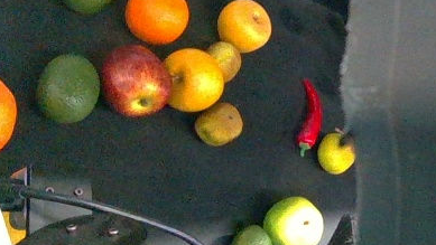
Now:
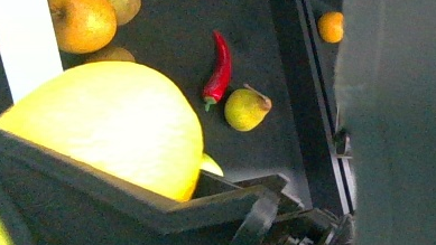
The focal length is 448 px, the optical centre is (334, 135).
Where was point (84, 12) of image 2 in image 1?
[198, 74]
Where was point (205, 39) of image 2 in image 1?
[297, 88]
